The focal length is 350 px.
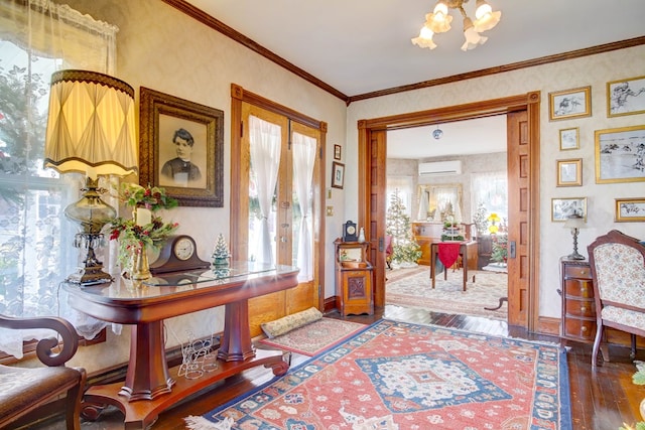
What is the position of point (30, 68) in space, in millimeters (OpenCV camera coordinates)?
(-1604, -803, 1935)

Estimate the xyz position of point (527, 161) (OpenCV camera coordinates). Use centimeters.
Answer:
(225, -59, 387)

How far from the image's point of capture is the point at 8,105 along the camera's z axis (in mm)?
1863

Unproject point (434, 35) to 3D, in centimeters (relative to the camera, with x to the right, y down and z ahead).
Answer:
(104, -167, 327)

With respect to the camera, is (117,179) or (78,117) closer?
(78,117)

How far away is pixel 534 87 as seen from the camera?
3771 mm

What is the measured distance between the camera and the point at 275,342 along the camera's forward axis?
3.29 metres

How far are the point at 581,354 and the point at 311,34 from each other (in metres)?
3.72

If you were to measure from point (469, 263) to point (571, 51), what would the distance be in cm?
532

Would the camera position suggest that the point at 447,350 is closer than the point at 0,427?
No

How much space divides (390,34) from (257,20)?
3.95 feet

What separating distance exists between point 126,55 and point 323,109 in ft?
8.15

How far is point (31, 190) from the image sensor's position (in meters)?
1.96

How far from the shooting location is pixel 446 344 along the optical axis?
3250mm

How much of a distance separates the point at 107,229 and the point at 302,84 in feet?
8.99

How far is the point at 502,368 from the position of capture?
108 inches

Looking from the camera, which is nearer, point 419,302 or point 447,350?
point 447,350

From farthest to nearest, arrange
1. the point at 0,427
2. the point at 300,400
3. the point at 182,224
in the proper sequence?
the point at 182,224, the point at 300,400, the point at 0,427

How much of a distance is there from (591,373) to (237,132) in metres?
3.51

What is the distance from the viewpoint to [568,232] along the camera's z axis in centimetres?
359

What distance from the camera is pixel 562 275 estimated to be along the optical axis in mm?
3273

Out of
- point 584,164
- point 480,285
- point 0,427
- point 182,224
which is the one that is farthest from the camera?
point 480,285

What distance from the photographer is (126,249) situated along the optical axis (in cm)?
205
